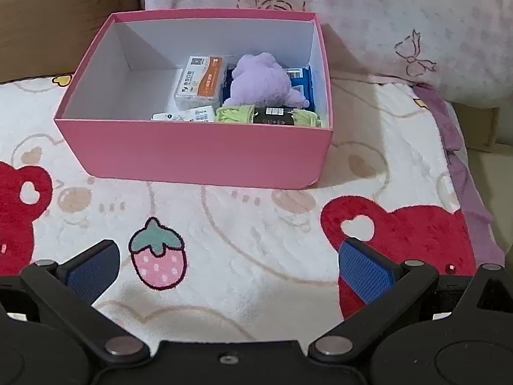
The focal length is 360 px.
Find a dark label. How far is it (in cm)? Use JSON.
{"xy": [282, 113], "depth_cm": 36.9}
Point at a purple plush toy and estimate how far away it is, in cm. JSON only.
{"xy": [261, 82], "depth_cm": 42.3}
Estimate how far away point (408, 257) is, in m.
0.333
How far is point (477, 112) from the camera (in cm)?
62.9
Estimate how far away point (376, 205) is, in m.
0.376
